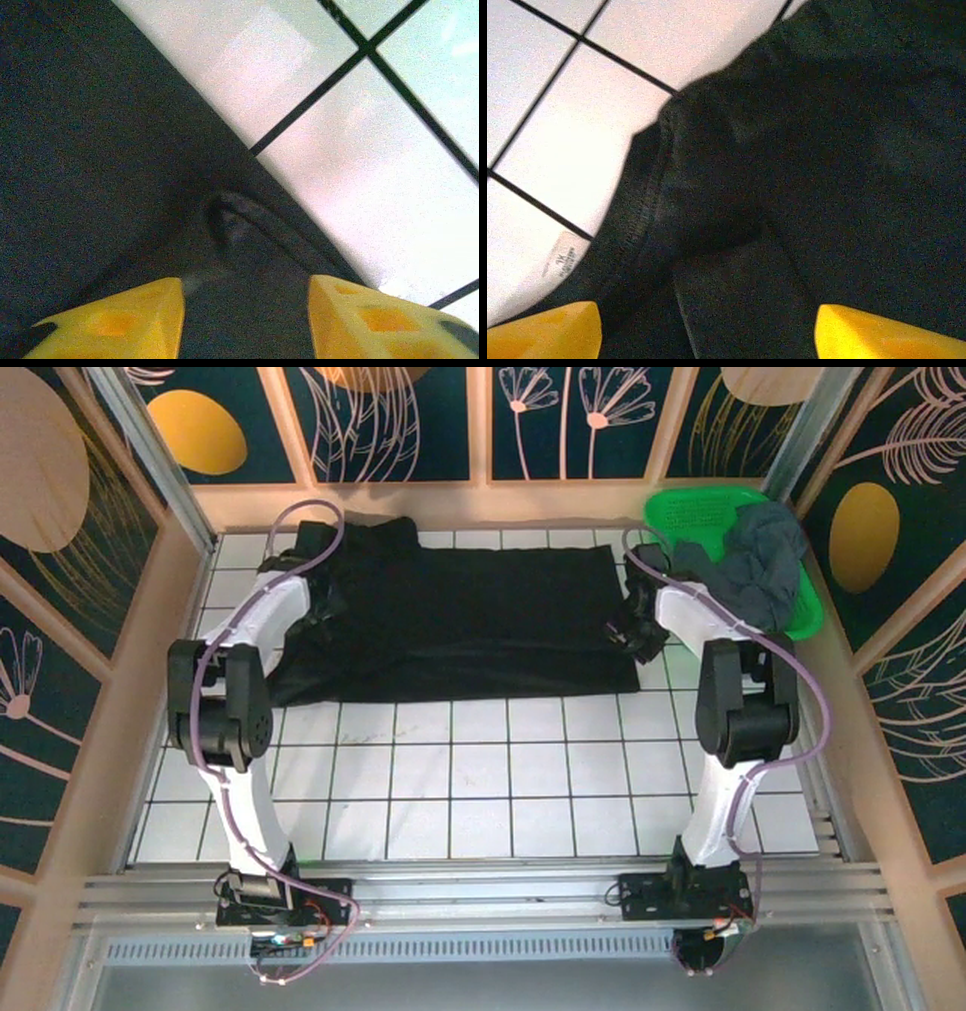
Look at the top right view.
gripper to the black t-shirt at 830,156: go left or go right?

It's right for the black t-shirt at 830,156.

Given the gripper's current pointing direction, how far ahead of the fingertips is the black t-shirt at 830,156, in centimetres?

10.7 centimetres in the pointing direction.

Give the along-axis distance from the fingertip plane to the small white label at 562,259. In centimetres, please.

Approx. 8.6 centimetres.

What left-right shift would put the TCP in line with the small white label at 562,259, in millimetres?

83 millimetres left, roughly.

